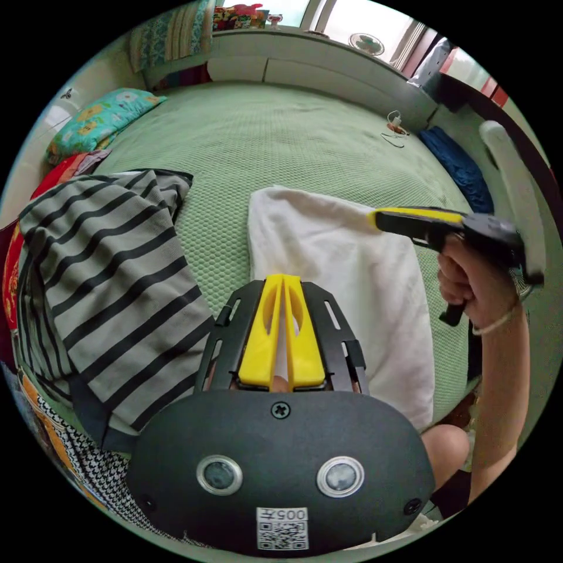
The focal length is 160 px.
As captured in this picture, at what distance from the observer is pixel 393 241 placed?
0.222 metres

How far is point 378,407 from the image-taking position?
0.146 ft

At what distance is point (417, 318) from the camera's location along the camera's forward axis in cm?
19.5

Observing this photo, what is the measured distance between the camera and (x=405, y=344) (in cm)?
18.2

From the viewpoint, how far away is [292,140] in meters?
0.272

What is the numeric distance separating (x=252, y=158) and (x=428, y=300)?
39.2cm

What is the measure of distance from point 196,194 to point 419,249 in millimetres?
387

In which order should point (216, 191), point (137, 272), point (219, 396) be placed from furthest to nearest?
point (216, 191), point (137, 272), point (219, 396)

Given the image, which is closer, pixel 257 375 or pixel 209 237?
pixel 257 375

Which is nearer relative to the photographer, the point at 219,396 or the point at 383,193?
the point at 219,396

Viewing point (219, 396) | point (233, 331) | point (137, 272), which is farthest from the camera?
point (137, 272)

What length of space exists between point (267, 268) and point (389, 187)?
0.328 m

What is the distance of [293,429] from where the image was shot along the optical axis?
41 mm

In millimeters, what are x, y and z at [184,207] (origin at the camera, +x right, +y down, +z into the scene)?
(-135, -106, 186)

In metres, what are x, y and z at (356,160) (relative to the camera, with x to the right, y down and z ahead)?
(0.166, -0.282, 0.288)

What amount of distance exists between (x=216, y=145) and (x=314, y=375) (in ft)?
1.230

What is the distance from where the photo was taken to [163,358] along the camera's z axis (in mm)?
127

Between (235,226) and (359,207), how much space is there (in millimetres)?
184

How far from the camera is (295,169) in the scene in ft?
0.780

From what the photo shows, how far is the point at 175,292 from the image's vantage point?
13.8cm

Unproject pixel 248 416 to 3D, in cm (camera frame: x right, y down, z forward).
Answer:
(-1.2, 4.4, 4.4)

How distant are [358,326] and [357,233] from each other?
127 millimetres
